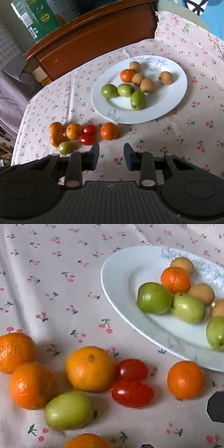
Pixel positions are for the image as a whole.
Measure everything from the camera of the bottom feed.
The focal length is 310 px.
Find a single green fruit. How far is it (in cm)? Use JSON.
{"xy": [69, 410], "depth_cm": 18.7}
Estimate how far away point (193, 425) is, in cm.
20.9
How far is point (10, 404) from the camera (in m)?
0.20
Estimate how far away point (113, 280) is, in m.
0.29
